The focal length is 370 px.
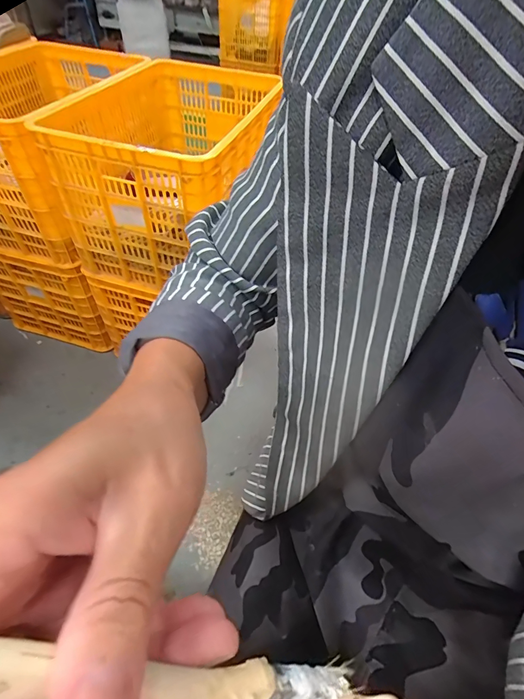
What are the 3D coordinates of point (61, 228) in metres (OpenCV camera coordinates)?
(-0.538, -0.325, 1.001)

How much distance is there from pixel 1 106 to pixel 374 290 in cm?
164.3

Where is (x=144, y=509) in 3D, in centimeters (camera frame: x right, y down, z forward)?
(-3.3, 4.5, 10.6)

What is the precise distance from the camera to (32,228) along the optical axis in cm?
102.9

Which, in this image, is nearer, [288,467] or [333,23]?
[333,23]

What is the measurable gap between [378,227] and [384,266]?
1.9 cm

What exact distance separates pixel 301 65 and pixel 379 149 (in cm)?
5.5

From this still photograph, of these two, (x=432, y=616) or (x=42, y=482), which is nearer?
(x=42, y=482)

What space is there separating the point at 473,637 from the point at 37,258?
50.32 inches

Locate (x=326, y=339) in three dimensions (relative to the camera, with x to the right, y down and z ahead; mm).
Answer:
(39, -6, 223)

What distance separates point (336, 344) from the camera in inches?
8.65

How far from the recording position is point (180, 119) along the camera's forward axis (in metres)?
1.294

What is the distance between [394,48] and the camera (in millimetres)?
149

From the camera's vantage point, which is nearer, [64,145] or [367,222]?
[367,222]

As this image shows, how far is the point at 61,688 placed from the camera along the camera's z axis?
7.8cm

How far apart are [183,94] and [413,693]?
1.421 meters

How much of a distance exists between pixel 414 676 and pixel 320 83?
0.392m

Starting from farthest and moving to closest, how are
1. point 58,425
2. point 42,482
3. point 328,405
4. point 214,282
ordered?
point 58,425, point 214,282, point 328,405, point 42,482

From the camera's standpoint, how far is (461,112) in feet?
0.462

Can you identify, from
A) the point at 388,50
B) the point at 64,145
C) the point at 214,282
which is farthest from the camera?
the point at 64,145

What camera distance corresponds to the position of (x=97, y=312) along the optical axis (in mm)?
1265

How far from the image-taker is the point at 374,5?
150mm

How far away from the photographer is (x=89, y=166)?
821 mm
